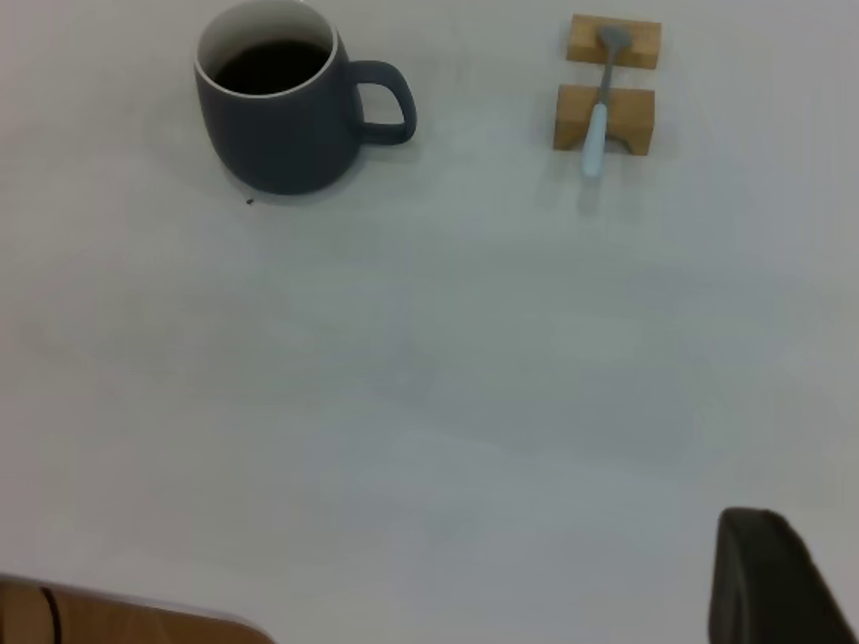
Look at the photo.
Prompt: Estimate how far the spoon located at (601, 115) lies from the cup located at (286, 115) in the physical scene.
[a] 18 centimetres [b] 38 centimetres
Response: a

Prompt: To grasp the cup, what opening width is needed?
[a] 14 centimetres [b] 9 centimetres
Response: b

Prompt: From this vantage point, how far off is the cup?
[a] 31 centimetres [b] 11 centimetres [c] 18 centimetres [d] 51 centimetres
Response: d

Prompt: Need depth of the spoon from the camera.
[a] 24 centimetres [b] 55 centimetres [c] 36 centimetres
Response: b

